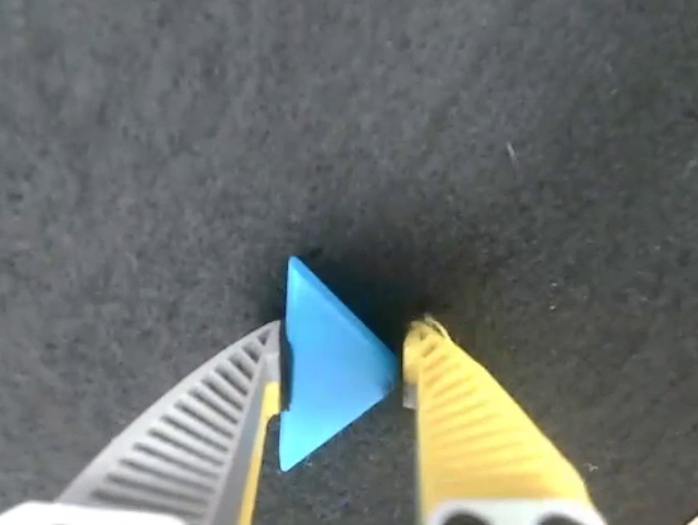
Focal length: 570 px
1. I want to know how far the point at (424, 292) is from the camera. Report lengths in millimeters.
102
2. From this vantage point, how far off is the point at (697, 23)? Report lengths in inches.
3.3
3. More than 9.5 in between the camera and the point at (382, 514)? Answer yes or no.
no
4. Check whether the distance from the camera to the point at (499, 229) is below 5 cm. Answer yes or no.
no
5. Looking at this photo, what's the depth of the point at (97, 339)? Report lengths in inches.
4.0
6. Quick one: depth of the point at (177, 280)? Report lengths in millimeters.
98
